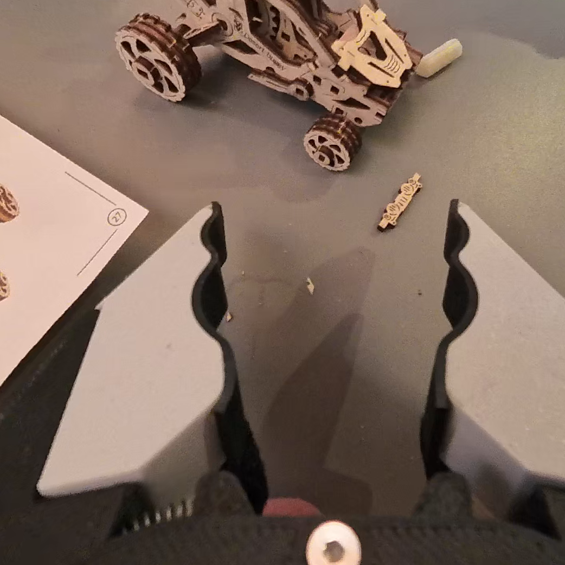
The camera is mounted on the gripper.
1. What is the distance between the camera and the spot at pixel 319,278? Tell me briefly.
Approximately 17.0 centimetres.
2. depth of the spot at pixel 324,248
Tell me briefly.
17.4 centimetres from the camera.
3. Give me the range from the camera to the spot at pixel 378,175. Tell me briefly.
About 18.6 centimetres from the camera.
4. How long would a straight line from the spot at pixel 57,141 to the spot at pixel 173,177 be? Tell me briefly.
The distance is about 4.7 centimetres.
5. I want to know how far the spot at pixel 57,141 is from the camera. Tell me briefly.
18.2 centimetres or so.
